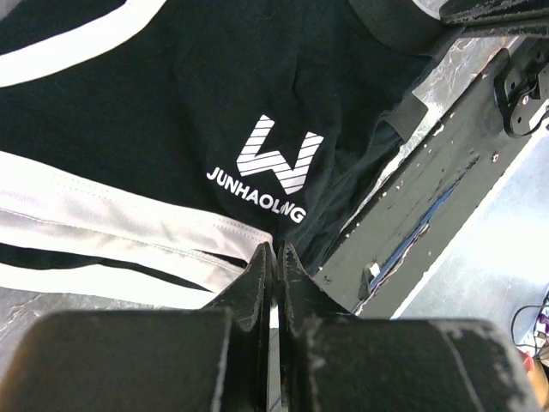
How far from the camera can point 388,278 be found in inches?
11.64

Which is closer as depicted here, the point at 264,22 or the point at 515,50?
the point at 264,22

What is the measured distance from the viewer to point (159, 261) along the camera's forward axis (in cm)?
18.3

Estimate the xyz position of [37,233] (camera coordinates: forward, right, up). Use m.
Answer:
(0.153, -0.111, -0.012)

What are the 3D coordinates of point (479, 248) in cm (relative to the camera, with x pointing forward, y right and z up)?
(36.6, 22.0, -4.5)

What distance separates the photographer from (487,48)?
0.273 metres

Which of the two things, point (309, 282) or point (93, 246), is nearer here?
point (309, 282)

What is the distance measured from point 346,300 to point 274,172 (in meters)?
0.155

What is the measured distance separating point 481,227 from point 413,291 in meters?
0.107

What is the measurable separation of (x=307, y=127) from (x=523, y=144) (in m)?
0.290

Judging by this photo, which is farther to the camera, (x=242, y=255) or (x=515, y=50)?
(x=515, y=50)

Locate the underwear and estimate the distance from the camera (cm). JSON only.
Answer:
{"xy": [215, 102], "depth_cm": 16.5}

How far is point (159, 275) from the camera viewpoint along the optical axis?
0.606 feet

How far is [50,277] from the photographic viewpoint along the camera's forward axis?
159 millimetres

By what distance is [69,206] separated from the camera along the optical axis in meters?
0.154

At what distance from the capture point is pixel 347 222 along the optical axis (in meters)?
0.252

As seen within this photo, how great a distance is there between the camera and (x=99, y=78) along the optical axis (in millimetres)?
144

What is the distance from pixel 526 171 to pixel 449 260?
138 millimetres
